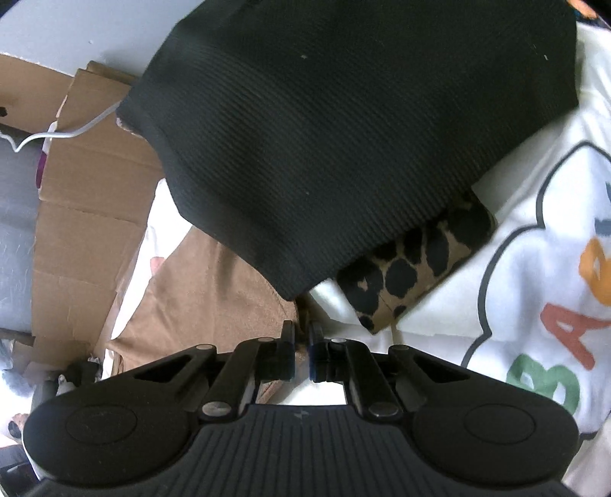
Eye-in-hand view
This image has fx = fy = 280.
Q1. If I'm looking through this camera, how far away is the spot at pixel (112, 311)?
A1. Approx. 53.3 centimetres.

Q2. Nearer to camera: the spot at pixel (405, 220), or the spot at pixel (97, 74)?
A2. The spot at pixel (405, 220).

Q3. Depth of the spot at pixel (508, 94) from the viewer?
A3. Approx. 7.7 centimetres.

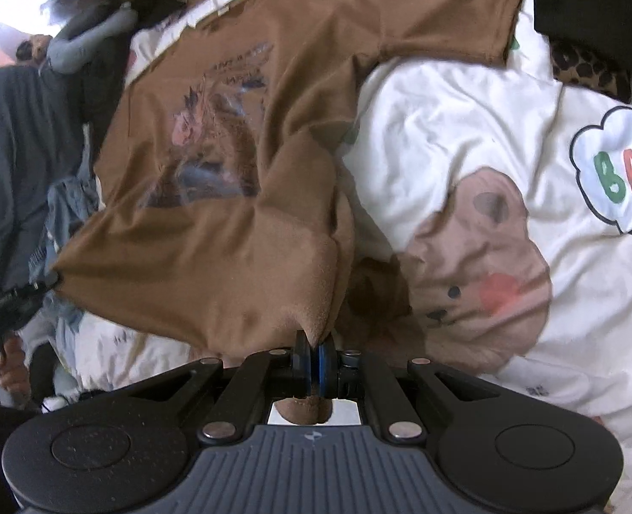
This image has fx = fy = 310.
Q4. If I'm looking through this camera, how far away is the spot at pixel (49, 255)?
A4. Approx. 56.8 centimetres.

Q5. Nearer to camera: the spot at pixel (115, 57), or the spot at pixel (440, 127)?
A5. The spot at pixel (440, 127).

Q6. Depth of the spot at pixel (261, 365) from the viewer?
A6. Approx. 9.2 centimetres.

